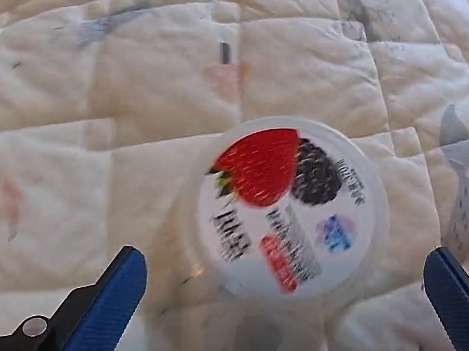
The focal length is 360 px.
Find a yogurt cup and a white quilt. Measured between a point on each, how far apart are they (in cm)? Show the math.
Yogurt cup: at (284, 210), depth ≈ 14.5 cm
White quilt: at (17, 104), depth ≈ 14.8 cm
Offset across the image ≈ 14.5 cm
Depth offset = 14.8 − 14.5 = 0.3 cm
Straight-line distance = √(offset across the image² + depth offset²) = √(14.5² + 0.3²) = 14.5 cm
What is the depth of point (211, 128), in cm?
16.9
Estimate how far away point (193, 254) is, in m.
0.147
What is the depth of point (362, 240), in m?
0.145
